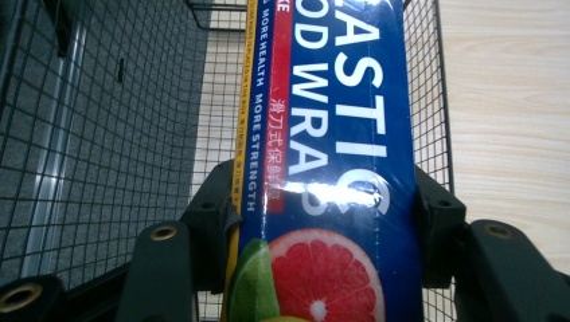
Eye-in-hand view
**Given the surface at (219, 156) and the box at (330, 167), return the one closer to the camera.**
box at (330, 167)

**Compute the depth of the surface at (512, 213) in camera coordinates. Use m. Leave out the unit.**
0.342

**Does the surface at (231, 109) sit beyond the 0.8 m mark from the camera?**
nope

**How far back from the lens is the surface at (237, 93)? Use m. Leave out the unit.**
0.365

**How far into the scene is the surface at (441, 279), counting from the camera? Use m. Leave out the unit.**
0.078

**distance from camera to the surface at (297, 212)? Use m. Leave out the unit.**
0.075

